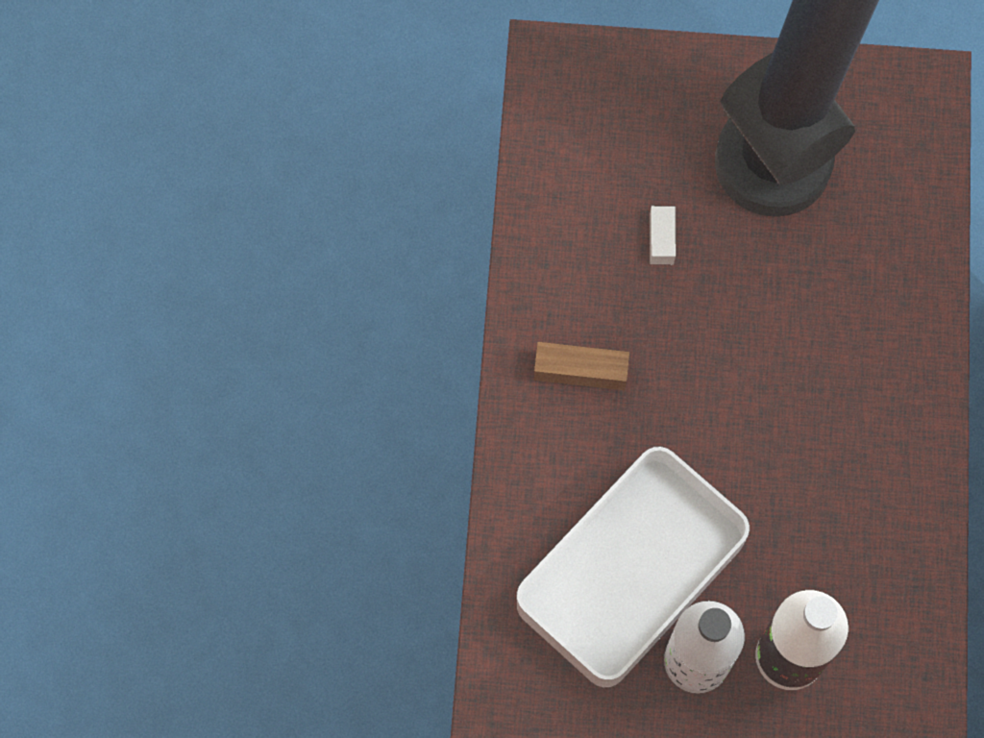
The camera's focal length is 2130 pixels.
**Question:** between the spot at pixel column 296, row 129 and the bottle near column 703, row 647 which is further from camera
Answer in JSON.
**Answer:** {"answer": "spot at pixel column 296, row 129"}

**Question:** Less than 130 cm between the lens and the tray near column 631, row 566? Answer in JSON.
**Answer:** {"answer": false}

**Question:** Could you estimate how far the block near column 581, row 366 is from the camera (cm)? Answer in JSON.
**Answer:** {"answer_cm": 222}

**Question:** Not the pixel distance, the real one: how far is the spot at pixel column 574, row 535 from the spot at pixel column 750, row 138 (cm)? Answer in JSON.
**Answer:** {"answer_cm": 45}

**Question:** What's the range from the camera to the spot at pixel column 694, row 479 (cm)? Answer in JSON.
**Answer:** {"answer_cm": 219}

**Question:** Tell me the distance between the tray near column 631, row 566 and the bottle near column 703, row 647. In cm, please. Answer in JSON.
**Answer:** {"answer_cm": 20}

**Question:** Does the spot at pixel column 901, row 24 appear closer to the camera than the spot at pixel column 750, row 138 in this picture? Answer in JSON.
**Answer:** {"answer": false}

